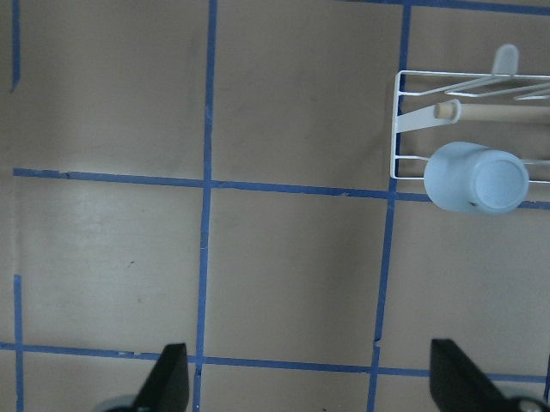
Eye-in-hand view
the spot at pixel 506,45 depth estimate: 50 cm
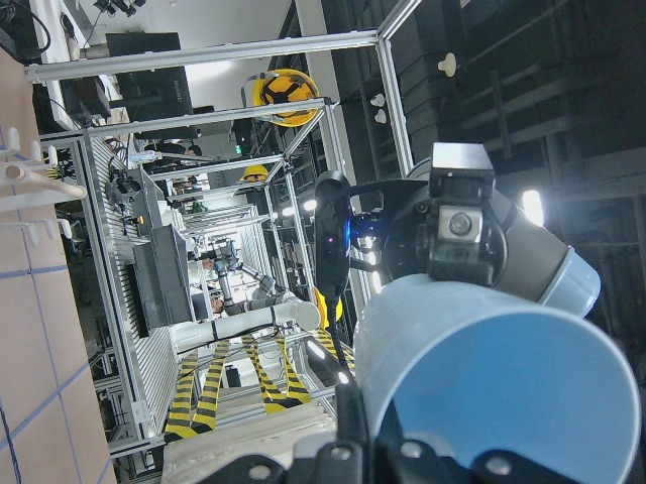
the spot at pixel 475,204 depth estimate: 20 cm
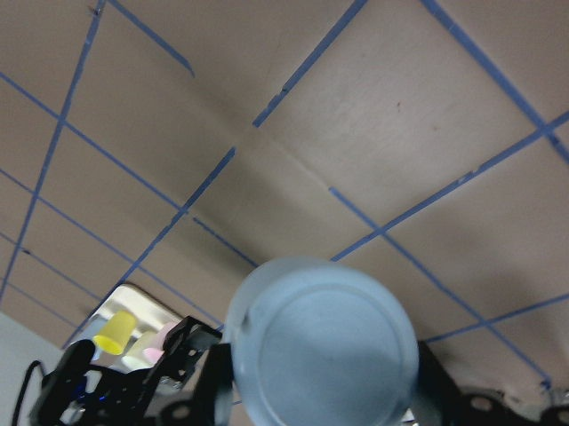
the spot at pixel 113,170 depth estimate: 71 cm
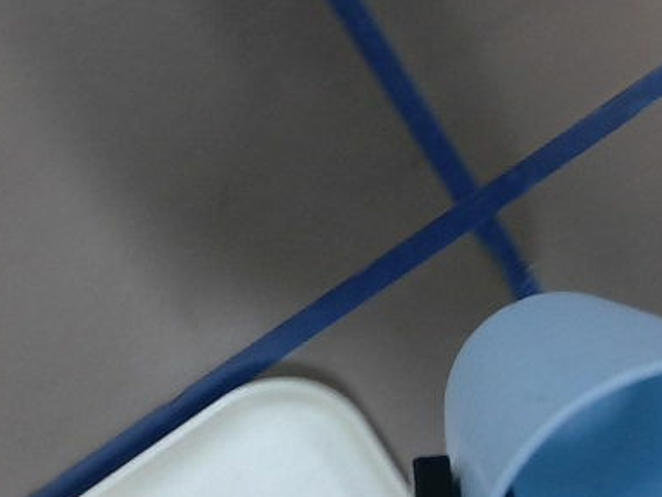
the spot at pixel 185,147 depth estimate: 27 cm
